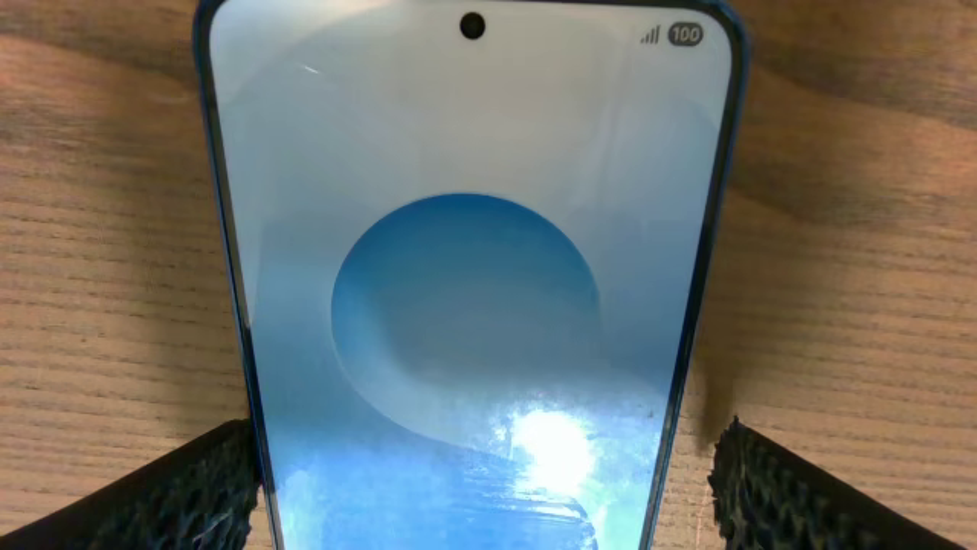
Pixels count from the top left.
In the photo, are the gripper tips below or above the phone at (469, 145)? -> below
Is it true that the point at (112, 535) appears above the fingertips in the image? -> no
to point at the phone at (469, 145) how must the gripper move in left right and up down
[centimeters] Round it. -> 0 to the left, 6 up
